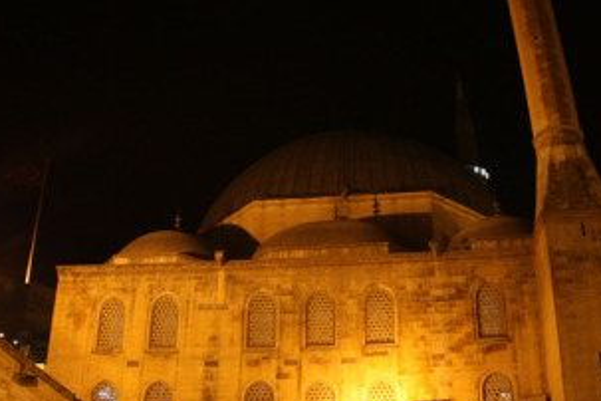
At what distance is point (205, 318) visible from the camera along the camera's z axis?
28.0 m

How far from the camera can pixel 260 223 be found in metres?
33.7

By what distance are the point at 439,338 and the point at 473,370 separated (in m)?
1.29

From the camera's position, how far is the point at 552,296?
23.8 metres

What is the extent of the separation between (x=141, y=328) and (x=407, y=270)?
26.3ft

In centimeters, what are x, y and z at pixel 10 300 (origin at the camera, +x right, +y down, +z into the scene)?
(-1330, 461, 4367)

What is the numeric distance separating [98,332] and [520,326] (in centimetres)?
1237

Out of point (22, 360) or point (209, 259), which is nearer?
point (22, 360)

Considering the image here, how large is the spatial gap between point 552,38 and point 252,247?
1209 cm

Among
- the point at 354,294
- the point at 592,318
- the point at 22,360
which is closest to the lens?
the point at 22,360

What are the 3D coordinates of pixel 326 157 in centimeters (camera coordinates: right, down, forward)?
(96, -158, 3516)

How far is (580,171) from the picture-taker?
2562 centimetres

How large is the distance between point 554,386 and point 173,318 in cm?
1111

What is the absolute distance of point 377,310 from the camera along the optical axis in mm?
27462

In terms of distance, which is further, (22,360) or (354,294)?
(354,294)

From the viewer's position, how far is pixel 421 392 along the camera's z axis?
85.7ft

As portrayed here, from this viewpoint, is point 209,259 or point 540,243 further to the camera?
point 209,259

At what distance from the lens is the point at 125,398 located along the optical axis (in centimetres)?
2731

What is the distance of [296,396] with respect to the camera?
26.7 metres

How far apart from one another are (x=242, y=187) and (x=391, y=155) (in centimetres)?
578

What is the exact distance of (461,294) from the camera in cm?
2701

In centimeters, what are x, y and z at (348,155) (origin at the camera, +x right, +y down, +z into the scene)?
(176, -164, 3497)

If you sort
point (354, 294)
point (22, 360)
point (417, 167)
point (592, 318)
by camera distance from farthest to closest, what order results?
1. point (417, 167)
2. point (354, 294)
3. point (592, 318)
4. point (22, 360)
